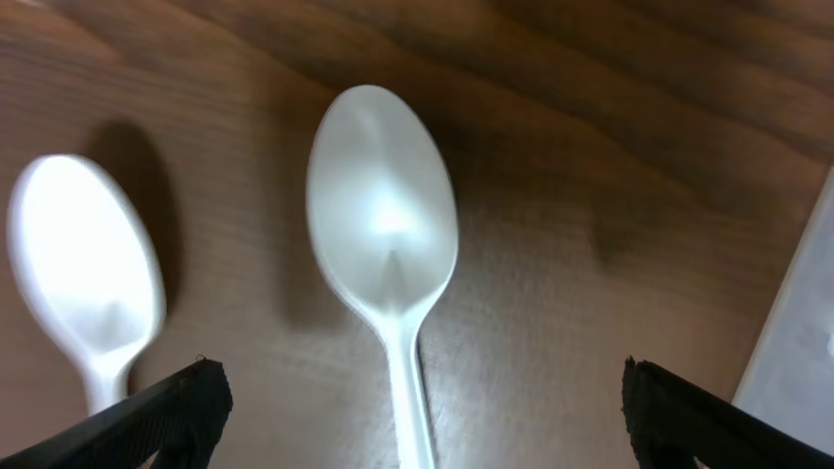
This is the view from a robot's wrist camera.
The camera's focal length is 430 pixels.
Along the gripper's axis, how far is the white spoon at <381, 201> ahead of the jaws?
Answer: Something like 29mm.
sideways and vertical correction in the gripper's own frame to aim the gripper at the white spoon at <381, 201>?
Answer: Move the gripper 9mm left and 33mm up.
